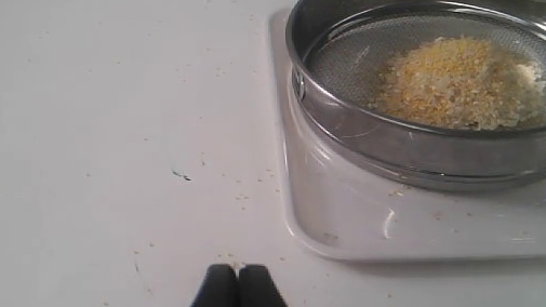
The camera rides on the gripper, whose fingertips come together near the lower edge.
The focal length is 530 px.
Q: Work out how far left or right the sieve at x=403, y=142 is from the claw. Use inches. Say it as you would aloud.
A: four inches to the right
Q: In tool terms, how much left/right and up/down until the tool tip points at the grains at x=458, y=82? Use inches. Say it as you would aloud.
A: six inches to the right, then zero inches up
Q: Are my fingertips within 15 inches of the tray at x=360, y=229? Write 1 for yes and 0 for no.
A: 1
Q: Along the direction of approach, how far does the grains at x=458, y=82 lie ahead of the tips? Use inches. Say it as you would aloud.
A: nine inches
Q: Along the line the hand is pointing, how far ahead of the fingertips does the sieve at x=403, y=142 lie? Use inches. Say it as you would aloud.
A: seven inches
